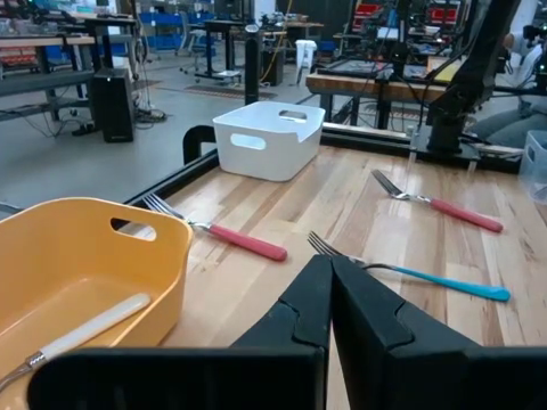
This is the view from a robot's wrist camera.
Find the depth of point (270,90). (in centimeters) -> Around 439.9 cm.
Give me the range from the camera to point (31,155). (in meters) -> The camera is 3.127 m from point (31,155).
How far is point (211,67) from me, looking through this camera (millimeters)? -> I'd estimate 5098 mm.
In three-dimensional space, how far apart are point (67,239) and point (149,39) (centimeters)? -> Roughly 539.0 cm in a straight line.
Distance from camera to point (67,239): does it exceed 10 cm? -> Yes
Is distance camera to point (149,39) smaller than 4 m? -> No
